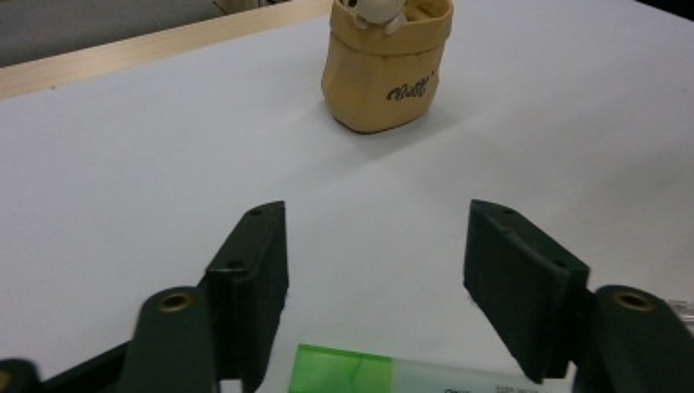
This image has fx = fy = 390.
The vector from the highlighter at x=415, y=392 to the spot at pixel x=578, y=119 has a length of 26 centimeters.
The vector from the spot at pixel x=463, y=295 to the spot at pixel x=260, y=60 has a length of 26 centimeters.
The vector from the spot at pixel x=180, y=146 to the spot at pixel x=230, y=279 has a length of 22 centimeters.
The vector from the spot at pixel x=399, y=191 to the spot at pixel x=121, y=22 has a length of 214 centimeters.
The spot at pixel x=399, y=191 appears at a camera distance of 24 centimeters.
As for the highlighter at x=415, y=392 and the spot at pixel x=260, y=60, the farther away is the spot at pixel x=260, y=60.
